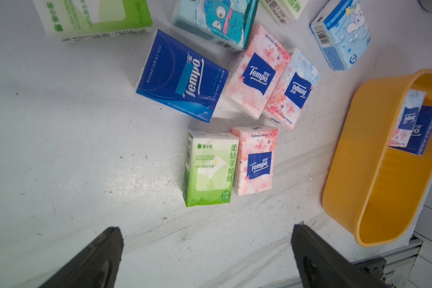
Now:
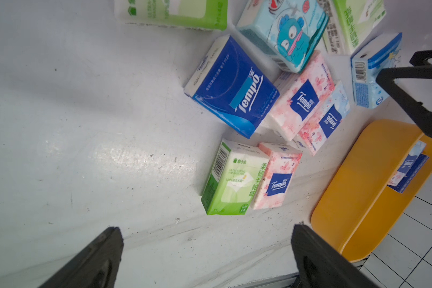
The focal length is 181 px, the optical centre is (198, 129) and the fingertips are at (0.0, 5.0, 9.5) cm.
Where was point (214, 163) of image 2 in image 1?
[186, 155]
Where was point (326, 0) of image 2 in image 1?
out of view
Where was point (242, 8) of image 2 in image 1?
[173, 5]
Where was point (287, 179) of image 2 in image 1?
[267, 158]
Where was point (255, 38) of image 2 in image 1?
[188, 27]
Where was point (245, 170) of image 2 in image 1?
[214, 154]
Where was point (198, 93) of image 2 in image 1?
[140, 87]
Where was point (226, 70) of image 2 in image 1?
[161, 60]
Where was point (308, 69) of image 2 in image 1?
[252, 43]
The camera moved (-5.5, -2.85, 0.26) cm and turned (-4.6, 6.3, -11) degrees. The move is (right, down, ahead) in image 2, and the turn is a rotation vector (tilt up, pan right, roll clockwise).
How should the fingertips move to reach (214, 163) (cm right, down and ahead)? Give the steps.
In image 1: (186, 155)
Lens distortion: small
With the camera's turn undone = (186, 155) rotated by (4.6, -6.3, 11) degrees = (163, 136)
Shift in x = 163 − 214 = -51 px
Pixels from centre = 163 − 198 = -35 px
Depth = (focal length × move right − pixels from centre × move ahead) / shift = (181 × (-5.5) − (-35) × 0.26) / (-51) = (-995.5 − (-9.1)) / (-51) = -986.4 / (-51) = 19.3 cm
Right of the camera ≈ 1.7 cm
Down from the camera ≈ 3.4 cm
Offset = (right, down, depth) − fingertips = (1.7, 3.4, 19.3) − (0.0, 5.0, 9.5) = (1.7, -1.6, 9.8) cm
Is that point where the fingertips would close? no
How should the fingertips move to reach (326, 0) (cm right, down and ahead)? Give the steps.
In image 1: out of view, so can't triangulate
Depth by eye ≈ 16.2 cm
Right of the camera ≈ 11.4 cm
Down from the camera ≈ -10.8 cm
Offset = (right, down, depth) − fingertips = (11.4, -10.8, 16.2) − (0.0, 5.0, 9.5) = (11.4, -15.8, 6.7) cm
Is that point where the fingertips would close? no
